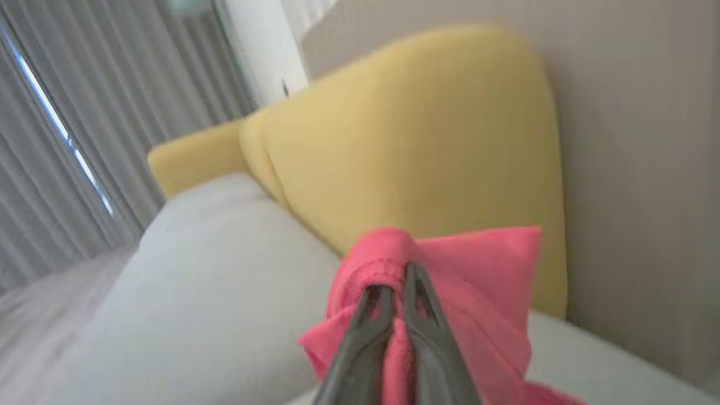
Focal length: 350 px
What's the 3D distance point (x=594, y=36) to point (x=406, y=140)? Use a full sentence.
A straight line from point (x=594, y=36) to point (x=406, y=140) would be 29.1 cm long.
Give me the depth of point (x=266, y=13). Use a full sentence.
Point (x=266, y=13) has a depth from the camera of 184.2 cm.
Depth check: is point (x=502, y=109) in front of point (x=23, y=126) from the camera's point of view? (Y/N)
Y
